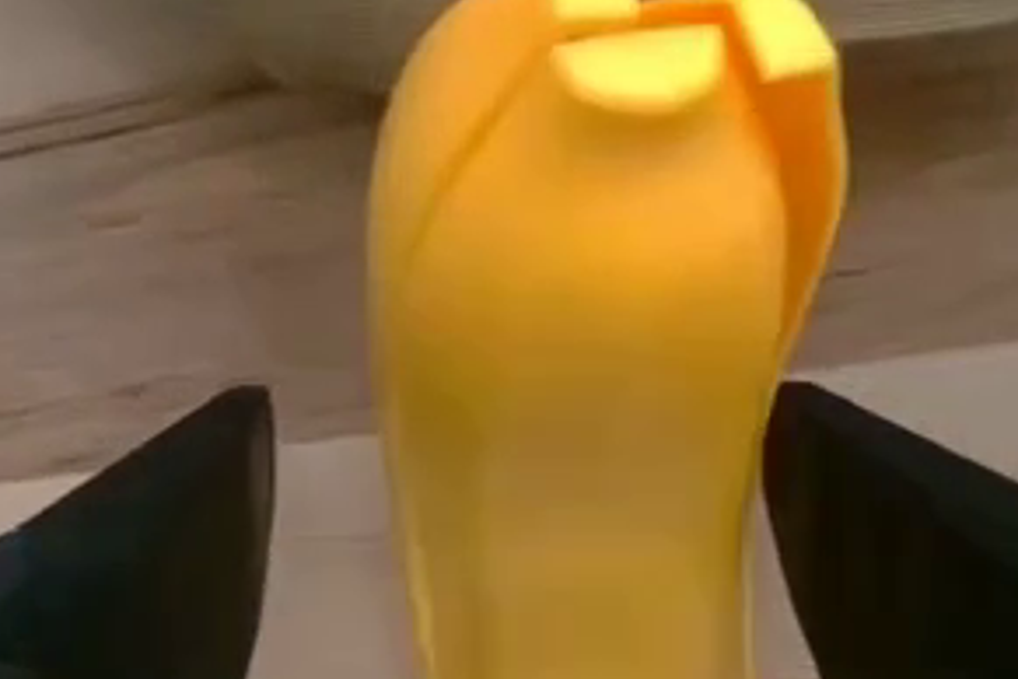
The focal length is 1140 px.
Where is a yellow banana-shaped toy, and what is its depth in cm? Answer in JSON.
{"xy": [610, 162], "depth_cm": 7.2}
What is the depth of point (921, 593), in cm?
7.8
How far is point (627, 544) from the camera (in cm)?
9.1
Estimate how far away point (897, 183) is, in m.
0.114
